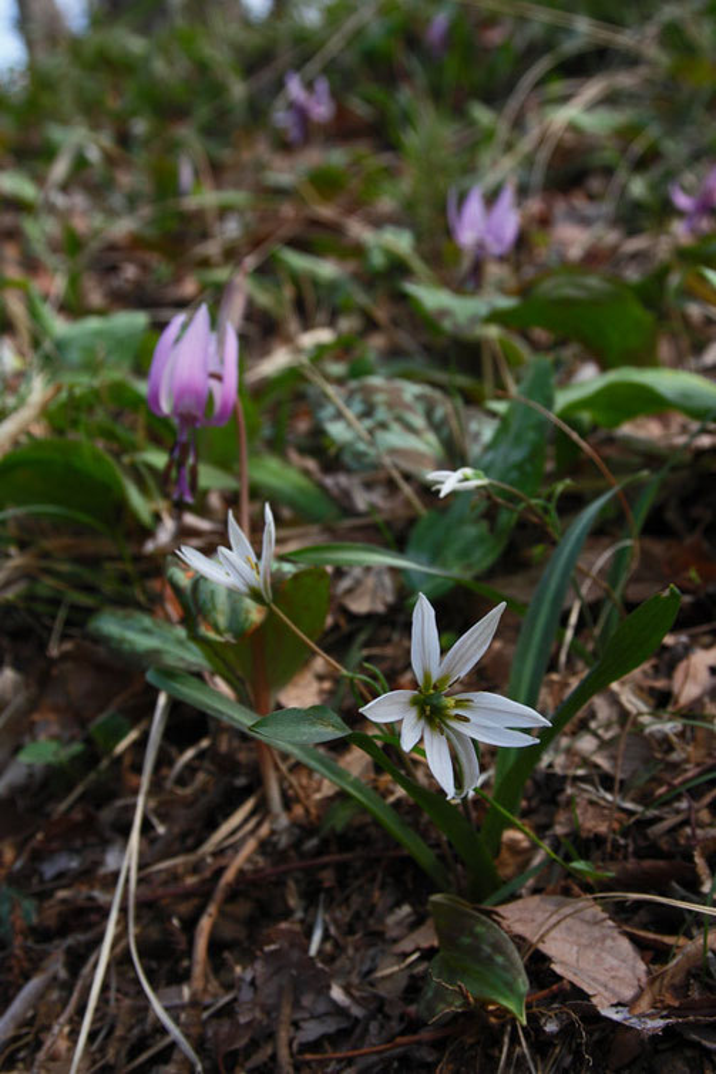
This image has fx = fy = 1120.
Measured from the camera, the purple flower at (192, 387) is 326 mm away.
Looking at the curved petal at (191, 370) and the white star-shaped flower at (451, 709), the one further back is the curved petal.
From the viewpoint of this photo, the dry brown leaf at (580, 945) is 285 mm away.
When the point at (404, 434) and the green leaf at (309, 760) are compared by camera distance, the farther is the point at (404, 434).
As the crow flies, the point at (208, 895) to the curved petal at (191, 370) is 158 mm.
